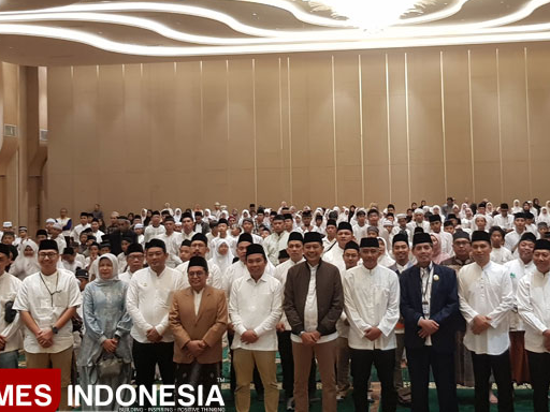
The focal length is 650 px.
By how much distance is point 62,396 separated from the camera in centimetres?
535

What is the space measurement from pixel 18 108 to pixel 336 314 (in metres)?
18.6

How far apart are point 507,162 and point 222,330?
1619 cm

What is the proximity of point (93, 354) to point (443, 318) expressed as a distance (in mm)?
2778

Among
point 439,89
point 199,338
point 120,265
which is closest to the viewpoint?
point 199,338

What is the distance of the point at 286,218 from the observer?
406 inches

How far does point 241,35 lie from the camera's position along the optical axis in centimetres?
1560

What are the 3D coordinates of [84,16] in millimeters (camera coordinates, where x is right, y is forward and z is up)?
(-3918, 13572, 3911)

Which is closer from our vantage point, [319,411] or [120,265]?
[319,411]

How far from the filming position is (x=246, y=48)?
16.7m

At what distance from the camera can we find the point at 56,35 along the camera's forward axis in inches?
580

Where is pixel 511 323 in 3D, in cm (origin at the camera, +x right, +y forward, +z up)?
(204, 552, -102)

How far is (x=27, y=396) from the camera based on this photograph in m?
5.38

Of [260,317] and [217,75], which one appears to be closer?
[260,317]

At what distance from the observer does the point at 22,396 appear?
5.39 meters

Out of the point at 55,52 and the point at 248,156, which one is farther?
the point at 248,156

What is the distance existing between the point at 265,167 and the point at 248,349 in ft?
50.3

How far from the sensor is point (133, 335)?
5.43m

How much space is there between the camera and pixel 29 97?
22.1 meters

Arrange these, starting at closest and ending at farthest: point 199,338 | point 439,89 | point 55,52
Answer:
point 199,338
point 55,52
point 439,89

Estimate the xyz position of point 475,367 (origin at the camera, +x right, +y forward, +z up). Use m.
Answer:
(1.57, 5.04, -1.27)

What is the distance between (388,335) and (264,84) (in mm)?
16067

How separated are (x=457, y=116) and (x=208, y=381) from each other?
52.9ft
